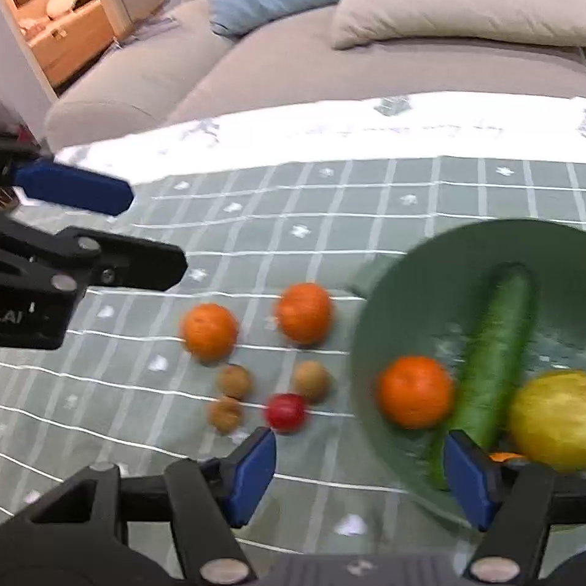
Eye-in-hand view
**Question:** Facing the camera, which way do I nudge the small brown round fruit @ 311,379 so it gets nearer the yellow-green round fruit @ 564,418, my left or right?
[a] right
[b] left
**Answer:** b

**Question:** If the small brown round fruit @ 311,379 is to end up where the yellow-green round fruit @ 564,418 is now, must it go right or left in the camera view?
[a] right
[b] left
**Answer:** a

